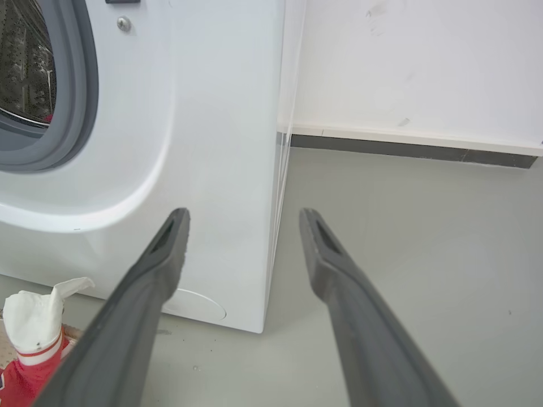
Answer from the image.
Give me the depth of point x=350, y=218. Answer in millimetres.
675 millimetres.
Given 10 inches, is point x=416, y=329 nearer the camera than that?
No.
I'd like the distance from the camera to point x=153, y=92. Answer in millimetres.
191 millimetres.
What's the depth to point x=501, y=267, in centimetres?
59.2 centimetres.
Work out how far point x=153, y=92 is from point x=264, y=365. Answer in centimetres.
42.8 centimetres.
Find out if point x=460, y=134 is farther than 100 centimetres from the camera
No.
